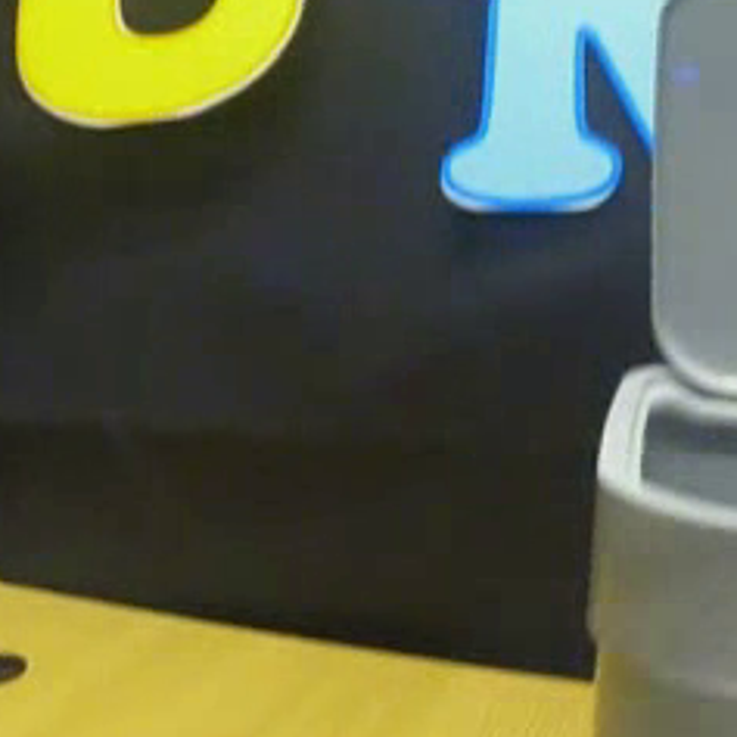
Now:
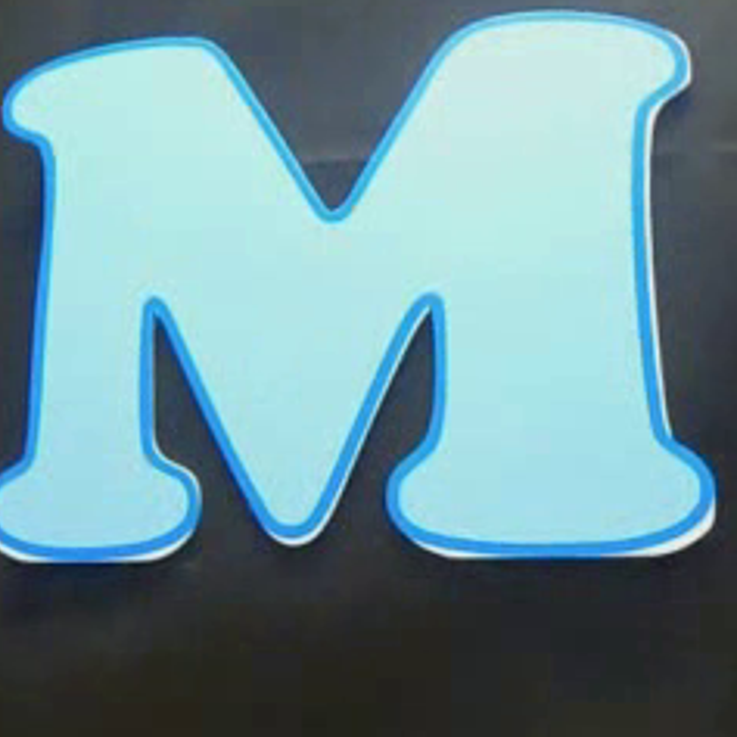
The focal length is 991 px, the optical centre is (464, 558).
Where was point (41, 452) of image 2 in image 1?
[493, 129]
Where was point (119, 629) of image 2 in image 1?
[545, 270]
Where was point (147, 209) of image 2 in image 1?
out of view
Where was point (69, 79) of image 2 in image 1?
out of view
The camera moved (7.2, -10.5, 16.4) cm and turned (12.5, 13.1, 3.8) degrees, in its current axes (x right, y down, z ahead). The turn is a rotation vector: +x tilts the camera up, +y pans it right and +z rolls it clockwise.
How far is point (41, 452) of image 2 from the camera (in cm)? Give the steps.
Same point in image 1: (493, 129)
Lens distortion: too large to triangulate
Depth by eye ≈ 45.5 cm
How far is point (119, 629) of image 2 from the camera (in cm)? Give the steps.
Same point in image 1: (545, 270)
Lens distortion: too large to triangulate
Depth by eye ≈ 47.3 cm
